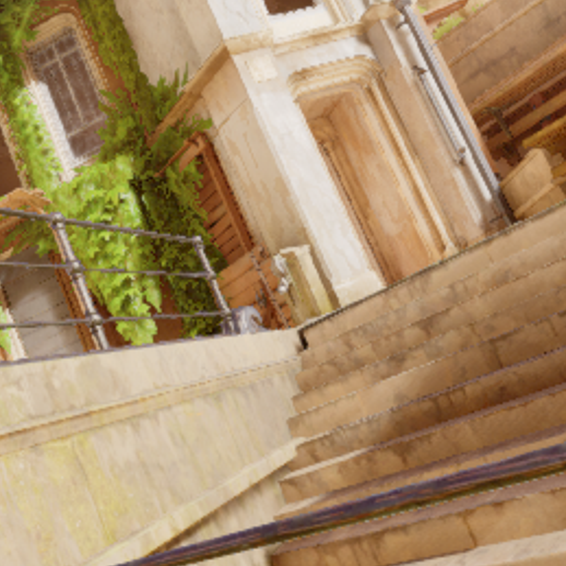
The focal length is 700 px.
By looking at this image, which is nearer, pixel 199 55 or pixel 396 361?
pixel 396 361

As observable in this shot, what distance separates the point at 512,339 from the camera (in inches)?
187

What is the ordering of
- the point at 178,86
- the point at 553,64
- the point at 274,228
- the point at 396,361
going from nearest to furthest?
the point at 396,361 < the point at 274,228 < the point at 553,64 < the point at 178,86

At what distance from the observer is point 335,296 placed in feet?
33.5

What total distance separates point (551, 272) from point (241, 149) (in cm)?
680

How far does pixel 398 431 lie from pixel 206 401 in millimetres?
1361

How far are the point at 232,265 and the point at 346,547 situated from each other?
800cm

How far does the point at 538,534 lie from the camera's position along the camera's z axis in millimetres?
3625

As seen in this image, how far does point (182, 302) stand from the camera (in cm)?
1245

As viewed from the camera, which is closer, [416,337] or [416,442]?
[416,442]

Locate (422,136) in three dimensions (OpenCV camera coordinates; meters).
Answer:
(2.22, -2.37, 11.74)

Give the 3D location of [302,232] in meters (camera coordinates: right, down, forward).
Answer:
(0.24, -0.73, 10.49)

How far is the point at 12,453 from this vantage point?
292 cm

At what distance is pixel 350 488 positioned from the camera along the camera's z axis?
4.71m

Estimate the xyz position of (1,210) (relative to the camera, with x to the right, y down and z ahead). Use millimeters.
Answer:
(-1648, -416, 3943)

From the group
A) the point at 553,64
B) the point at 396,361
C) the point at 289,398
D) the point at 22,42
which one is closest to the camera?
the point at 396,361

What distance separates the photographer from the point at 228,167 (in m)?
11.6

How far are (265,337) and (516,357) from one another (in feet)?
7.98

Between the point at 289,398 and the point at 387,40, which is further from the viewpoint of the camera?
the point at 387,40

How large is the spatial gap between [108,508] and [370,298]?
13.2 ft

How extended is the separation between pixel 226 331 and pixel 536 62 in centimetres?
899

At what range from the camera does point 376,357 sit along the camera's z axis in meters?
5.96

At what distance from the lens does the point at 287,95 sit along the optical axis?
10947mm
